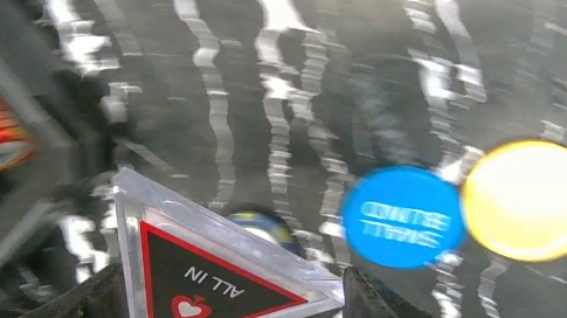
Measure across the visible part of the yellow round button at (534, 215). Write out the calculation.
True size ≈ 5.0 cm
Opposite edges: (534, 140), (534, 261)
Size in the image = 261 - 140 = 121 px
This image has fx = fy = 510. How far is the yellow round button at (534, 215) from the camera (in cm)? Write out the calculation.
Depth = focal length · true size / size in the image = 510 · 5.0 / 121 = 21.1 cm
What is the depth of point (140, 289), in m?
0.14
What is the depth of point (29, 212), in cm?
21.6
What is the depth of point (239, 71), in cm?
22.4
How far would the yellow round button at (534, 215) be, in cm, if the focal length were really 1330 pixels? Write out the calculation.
Depth = focal length · true size / size in the image = 1330 · 5.0 / 121 = 55.0 cm
